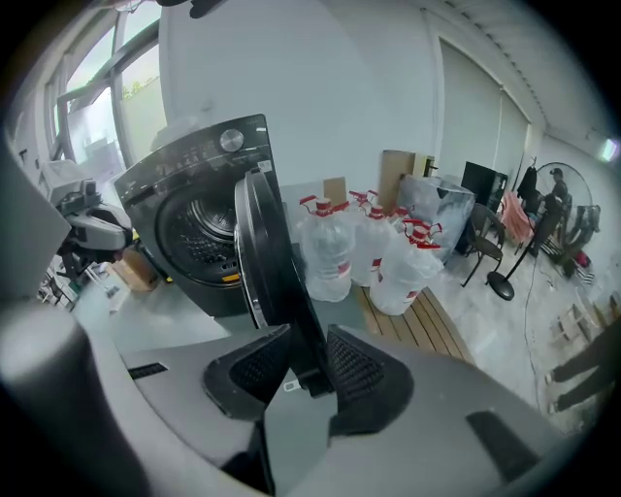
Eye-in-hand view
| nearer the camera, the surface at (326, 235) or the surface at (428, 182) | the surface at (326, 235) |
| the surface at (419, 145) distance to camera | 1030 mm |
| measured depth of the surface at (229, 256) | 619 mm |
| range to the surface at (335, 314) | 746 mm |
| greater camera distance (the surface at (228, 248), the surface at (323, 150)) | the surface at (323, 150) |
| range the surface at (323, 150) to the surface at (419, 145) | 973 mm |
